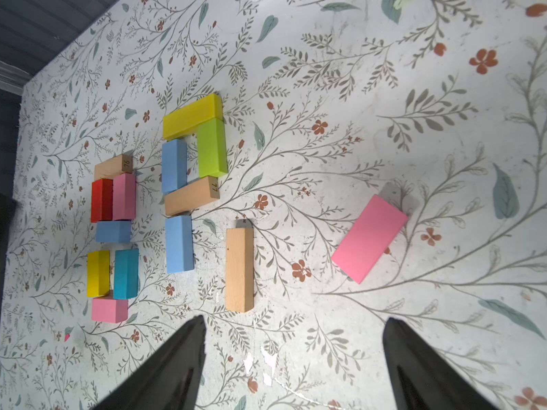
- Which way, left or right, would I slide the gripper in a photo edit to move it away from the blue block at (178, 224)?
- right
- If the arm must stay on the far side of the pink block at (381, 221) from the blue block at (178, 224), which side of the pink block at (381, 221) should it be on, left or right?
- right
- Looking from the camera, on which side of the pink block at (381, 221) would you find the plain tan block at (240, 235), left or right?
- left
- Stretching a string straight from the camera to each, which of the pink block at (381, 221) or the blue block at (178, 224) needs more string?
- the blue block
